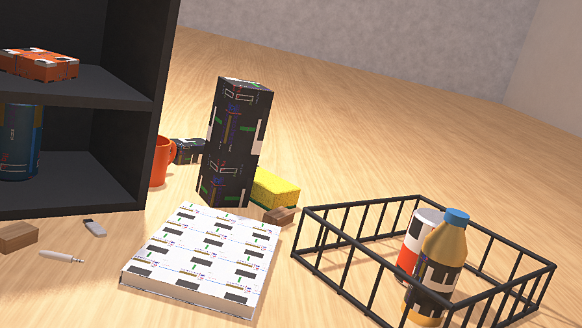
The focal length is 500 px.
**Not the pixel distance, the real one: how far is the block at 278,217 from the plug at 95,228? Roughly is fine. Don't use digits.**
Two hundred eighty-eight millimetres.

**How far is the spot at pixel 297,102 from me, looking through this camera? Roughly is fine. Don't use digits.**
Two thousand thirteen millimetres.

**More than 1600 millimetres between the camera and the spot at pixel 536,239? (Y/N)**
N.

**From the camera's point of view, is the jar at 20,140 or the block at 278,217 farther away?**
The block.

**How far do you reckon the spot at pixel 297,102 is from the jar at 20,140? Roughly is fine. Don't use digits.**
One thousand three hundred eighty-three millimetres.

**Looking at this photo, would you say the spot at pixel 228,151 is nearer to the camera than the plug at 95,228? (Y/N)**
N.

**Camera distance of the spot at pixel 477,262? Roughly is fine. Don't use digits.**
Nine hundred five millimetres.

